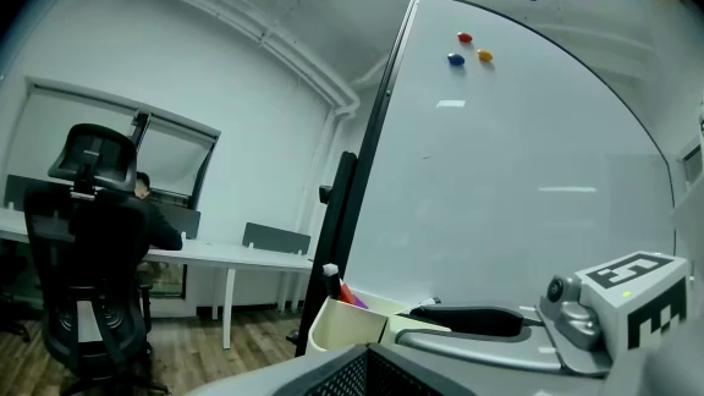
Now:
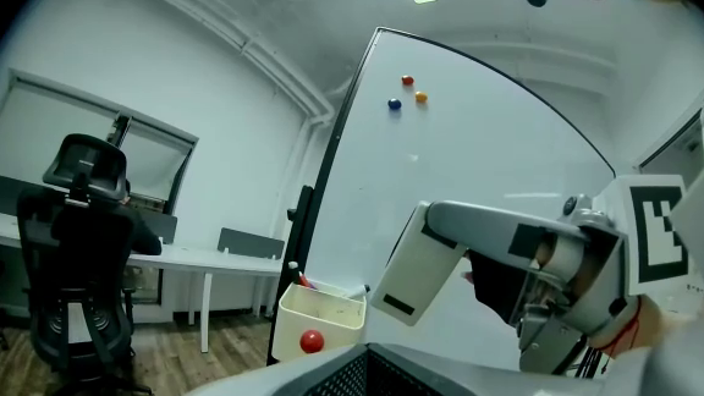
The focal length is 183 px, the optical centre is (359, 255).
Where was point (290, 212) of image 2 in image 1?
[323, 190]
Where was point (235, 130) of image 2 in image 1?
[258, 123]
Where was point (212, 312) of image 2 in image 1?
[235, 307]
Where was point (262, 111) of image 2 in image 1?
[285, 104]
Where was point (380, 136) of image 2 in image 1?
[443, 94]
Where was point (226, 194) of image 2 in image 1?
[251, 189]
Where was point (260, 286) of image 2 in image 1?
[286, 281]
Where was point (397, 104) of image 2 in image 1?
[459, 60]
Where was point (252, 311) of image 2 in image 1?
[277, 306]
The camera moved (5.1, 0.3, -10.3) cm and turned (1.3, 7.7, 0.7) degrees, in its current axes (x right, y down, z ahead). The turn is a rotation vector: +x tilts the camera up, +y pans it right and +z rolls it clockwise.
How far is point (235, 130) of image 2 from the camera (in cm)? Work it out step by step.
Same point in image 1: (258, 123)
Lens distortion: too large to triangulate
Depth by eye ~ 146.9 cm
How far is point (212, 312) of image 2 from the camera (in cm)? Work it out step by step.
Same point in image 1: (235, 307)
Lens distortion: too large to triangulate
Depth by eye ~ 165.9 cm
